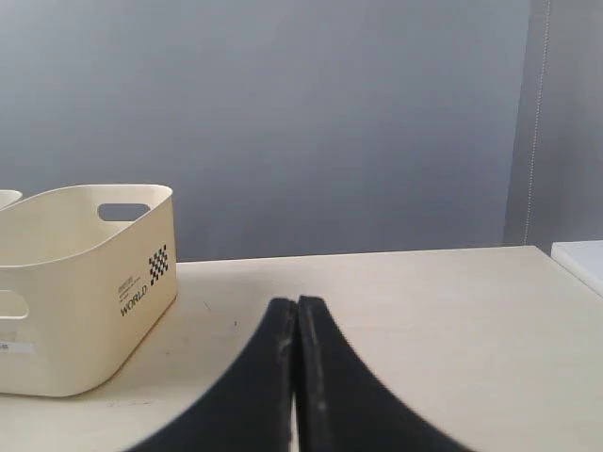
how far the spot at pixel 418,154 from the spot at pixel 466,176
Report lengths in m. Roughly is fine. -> About 0.11 metres apart.
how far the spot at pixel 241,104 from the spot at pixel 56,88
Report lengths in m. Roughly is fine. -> About 0.35 metres apart.
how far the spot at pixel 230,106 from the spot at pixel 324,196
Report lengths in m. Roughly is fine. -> About 0.26 metres apart.
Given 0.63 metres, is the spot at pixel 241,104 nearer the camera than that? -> no
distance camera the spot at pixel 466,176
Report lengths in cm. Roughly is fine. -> I'd say 97 centimetres.
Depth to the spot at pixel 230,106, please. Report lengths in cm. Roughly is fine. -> It's roughly 90 centimetres from the lens.
